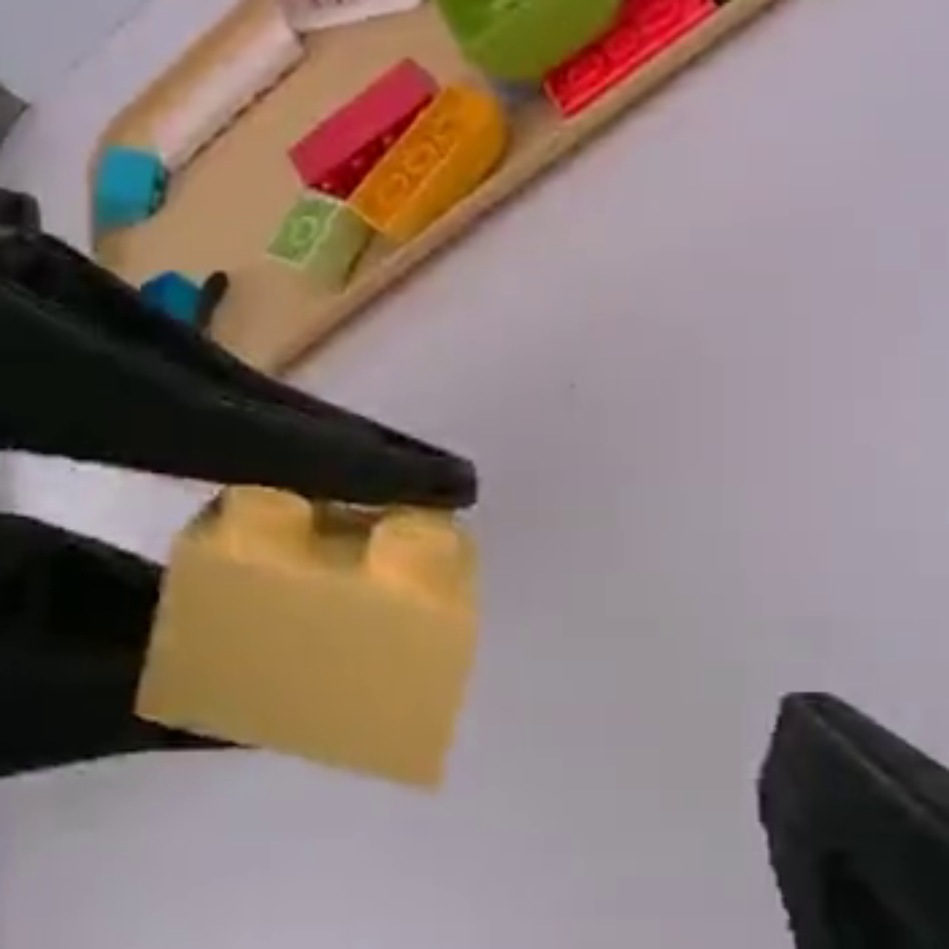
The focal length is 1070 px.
* **jaw tip to the red brick distance:** 34.4 centimetres
* **jaw tip to the light green block distance:** 33.8 centimetres
